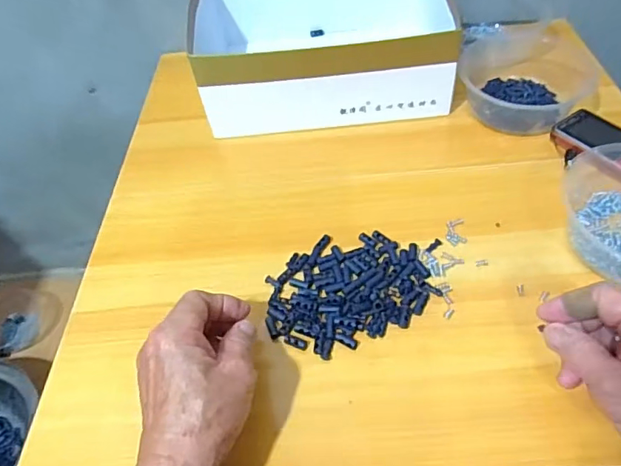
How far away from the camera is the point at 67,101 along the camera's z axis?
810 millimetres

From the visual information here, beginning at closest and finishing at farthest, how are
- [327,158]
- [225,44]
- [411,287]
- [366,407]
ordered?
[366,407] < [411,287] < [327,158] < [225,44]

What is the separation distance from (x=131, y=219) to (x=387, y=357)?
30.2 cm

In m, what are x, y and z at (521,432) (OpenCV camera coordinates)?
(0.148, 0.140, 0.342)

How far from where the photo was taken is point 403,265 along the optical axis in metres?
0.441

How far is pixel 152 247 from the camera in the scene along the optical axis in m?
0.493

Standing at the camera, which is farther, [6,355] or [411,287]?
[6,355]

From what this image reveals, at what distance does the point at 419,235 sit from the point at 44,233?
880 mm

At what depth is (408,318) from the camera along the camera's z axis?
410mm

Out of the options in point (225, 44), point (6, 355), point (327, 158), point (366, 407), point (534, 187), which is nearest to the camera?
point (366, 407)

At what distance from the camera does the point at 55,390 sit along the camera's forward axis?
15.82 inches

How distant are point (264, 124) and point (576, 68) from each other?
40.2 cm

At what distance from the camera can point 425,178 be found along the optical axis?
0.524 m

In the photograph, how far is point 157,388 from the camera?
31.8 cm

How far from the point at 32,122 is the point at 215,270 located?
1.931 feet

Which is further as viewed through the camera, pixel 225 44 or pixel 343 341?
pixel 225 44

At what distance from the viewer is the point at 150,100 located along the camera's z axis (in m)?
0.661

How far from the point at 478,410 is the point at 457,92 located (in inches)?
15.00

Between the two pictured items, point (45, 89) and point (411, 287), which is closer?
point (411, 287)

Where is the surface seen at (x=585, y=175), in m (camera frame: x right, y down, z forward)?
(0.283, -0.059, 0.489)

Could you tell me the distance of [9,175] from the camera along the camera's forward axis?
0.952 m

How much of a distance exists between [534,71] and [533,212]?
257 millimetres

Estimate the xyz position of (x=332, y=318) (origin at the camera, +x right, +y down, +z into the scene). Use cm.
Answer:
(1.9, 7.1, 41.3)
